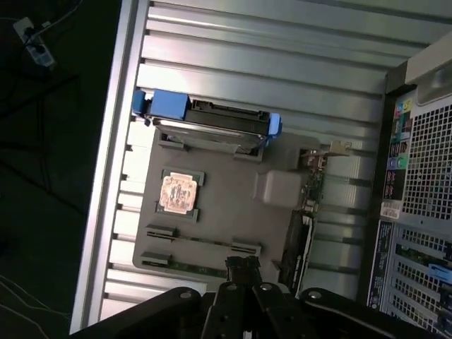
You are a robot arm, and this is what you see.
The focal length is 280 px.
Q: teleop here, will the silver CPU chip fit between the pads at 20 millimetres open?
A: Nope.
